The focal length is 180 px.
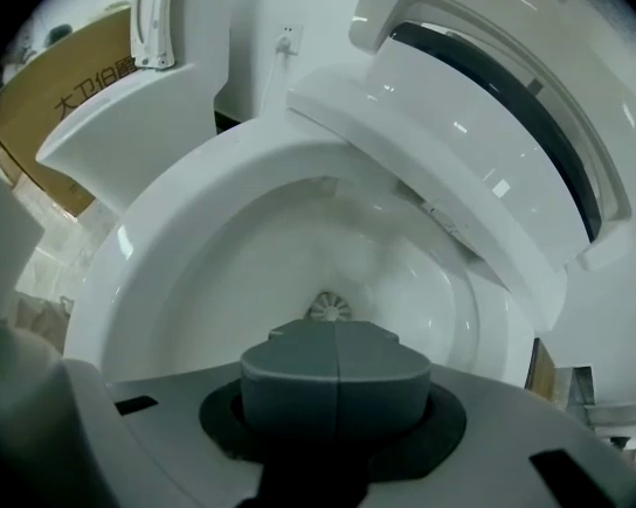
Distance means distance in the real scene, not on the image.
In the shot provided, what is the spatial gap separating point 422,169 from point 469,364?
8.30 inches

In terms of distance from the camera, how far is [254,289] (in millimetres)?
232

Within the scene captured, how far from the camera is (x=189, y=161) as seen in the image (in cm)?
11.7

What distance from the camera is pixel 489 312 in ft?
0.459

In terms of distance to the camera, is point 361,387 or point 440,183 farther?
point 440,183

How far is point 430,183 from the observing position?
0.129 metres

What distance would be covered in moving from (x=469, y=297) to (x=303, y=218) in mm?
246

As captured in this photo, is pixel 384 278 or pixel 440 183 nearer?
pixel 440 183

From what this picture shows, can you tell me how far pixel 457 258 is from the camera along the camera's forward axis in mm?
186

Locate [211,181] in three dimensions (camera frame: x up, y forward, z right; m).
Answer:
(0.051, 0.111, -0.075)

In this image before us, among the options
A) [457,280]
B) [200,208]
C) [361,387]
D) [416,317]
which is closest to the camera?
[361,387]

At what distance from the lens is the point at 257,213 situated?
0.195 meters

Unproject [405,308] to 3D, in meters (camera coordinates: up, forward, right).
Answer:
(-0.085, 0.246, 0.134)

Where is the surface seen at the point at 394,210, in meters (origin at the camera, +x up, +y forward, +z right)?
(0.059, 0.222, 0.102)

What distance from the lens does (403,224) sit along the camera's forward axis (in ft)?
0.772

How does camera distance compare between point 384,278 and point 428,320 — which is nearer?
point 428,320

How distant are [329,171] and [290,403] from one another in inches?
7.60

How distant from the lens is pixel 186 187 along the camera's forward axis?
0.348 ft

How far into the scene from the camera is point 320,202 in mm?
242

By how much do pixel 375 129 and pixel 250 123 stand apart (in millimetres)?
116

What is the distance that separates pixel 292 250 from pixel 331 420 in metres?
0.217

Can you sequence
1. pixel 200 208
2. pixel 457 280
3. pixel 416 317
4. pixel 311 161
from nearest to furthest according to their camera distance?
1. pixel 200 208
2. pixel 311 161
3. pixel 457 280
4. pixel 416 317

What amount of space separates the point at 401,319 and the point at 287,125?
292 mm
